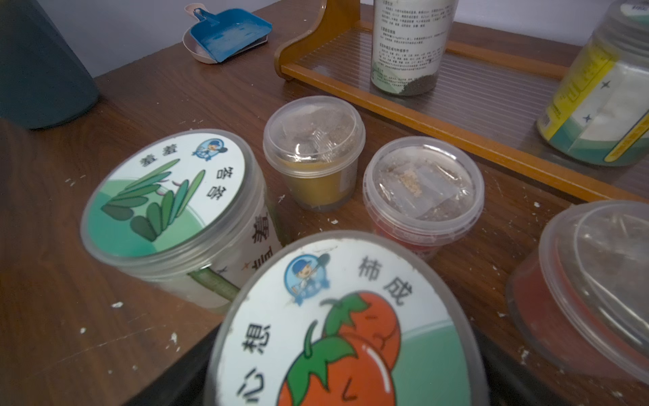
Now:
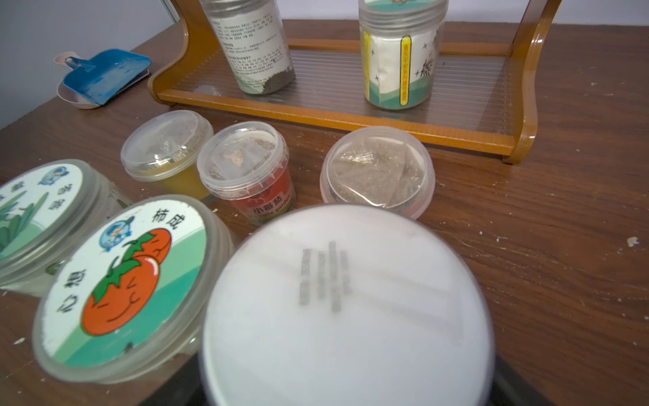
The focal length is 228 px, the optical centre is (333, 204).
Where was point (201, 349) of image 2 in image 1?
moved
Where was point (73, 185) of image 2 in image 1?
[234, 170]
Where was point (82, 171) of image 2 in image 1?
[244, 154]
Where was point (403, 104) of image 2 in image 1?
[607, 160]
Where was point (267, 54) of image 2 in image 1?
[427, 52]
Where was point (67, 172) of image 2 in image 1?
[225, 148]
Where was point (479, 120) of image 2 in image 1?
out of view
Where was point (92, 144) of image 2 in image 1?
[206, 102]
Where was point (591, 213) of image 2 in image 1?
out of view
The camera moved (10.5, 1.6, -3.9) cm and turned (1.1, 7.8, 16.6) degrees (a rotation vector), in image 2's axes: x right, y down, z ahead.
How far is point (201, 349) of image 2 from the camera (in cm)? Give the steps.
In image 1: it moved, so can't triangulate
Estimated depth: about 6.2 cm
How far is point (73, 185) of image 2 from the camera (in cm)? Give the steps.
In image 1: (234, 170)
Lens distortion: small
With the camera's turn undone = (234, 170) rotated by (-1.1, -7.8, -16.6) degrees = (190, 209)
Disparity in x = 190 - 73 = 117 px
Pixels from centre = 190 - 333 = -143 px
Depth = (focal length * move right - pixels from centre * move ahead) / disparity = (228 * 10.5 - (-143) * (-3.9)) / 117 = (2394 - 557.7) / 117 = 1836.3 / 117 = 15.7 cm
